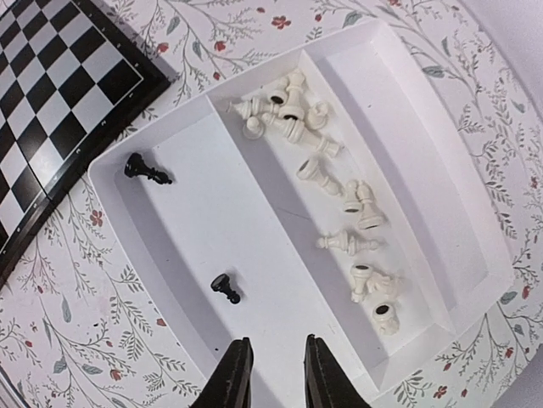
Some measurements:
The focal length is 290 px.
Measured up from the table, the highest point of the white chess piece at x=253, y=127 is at 2.2 cm.
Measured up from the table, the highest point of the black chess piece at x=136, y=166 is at 2.0 cm.
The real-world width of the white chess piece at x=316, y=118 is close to 1.7 cm.
